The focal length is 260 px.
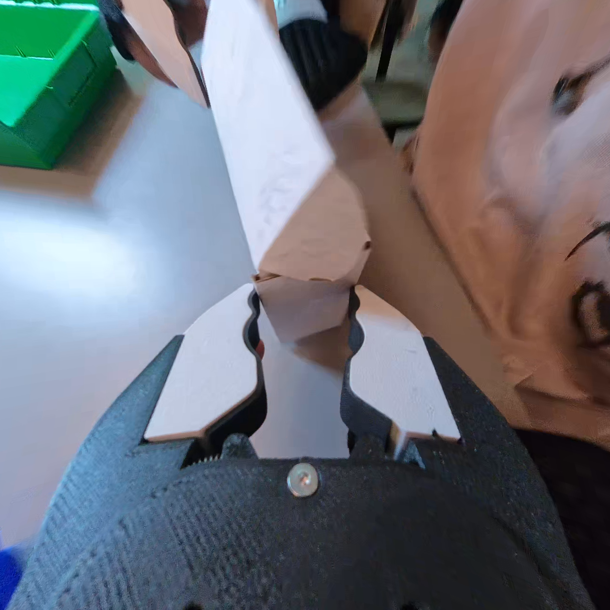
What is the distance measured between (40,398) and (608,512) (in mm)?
381

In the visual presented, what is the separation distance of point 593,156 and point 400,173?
0.142m

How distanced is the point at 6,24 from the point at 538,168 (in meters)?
0.604

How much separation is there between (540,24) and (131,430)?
345 mm

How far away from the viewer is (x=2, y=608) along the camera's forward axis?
128 millimetres

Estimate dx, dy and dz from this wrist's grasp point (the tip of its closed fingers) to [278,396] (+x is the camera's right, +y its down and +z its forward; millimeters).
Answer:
(-20, 78, 47)

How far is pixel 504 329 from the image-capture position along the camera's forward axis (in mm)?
216

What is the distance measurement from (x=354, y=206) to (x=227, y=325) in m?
0.062

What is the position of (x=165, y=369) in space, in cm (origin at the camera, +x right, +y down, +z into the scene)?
(-4.3, 2.0, 7.8)

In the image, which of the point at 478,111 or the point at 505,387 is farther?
the point at 478,111

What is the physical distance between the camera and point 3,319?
213mm

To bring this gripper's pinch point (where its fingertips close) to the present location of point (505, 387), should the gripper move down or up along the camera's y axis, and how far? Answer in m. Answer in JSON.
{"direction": "down", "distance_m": 0.072}

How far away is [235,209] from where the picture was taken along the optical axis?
255mm

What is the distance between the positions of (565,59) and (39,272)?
0.445 meters

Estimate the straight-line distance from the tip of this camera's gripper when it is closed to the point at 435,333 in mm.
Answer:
129

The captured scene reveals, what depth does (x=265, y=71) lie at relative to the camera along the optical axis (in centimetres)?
9.8

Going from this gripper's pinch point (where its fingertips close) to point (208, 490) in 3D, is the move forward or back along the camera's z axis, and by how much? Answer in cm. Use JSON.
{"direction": "back", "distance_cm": 9.6}

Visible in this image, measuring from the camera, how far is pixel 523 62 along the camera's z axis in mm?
200

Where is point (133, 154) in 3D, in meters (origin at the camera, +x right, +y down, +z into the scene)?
(-0.189, -0.165, 0.282)

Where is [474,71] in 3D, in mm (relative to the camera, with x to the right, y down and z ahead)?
(147, -203, 222)

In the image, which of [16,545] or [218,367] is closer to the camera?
[218,367]

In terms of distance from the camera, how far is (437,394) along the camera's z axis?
0.235 feet

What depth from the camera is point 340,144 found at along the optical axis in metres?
0.286

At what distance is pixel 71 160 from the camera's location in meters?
0.279

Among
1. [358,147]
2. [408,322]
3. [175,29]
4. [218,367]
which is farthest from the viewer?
[358,147]

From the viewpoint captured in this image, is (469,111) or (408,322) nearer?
(408,322)

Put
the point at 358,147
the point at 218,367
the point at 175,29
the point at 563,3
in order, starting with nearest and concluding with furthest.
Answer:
the point at 218,367 → the point at 175,29 → the point at 563,3 → the point at 358,147
